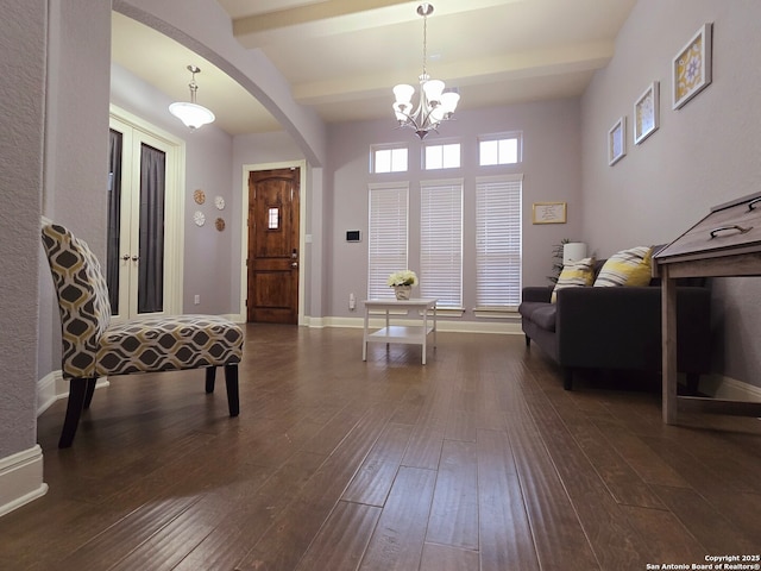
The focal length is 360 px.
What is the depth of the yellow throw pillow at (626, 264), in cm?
240.6
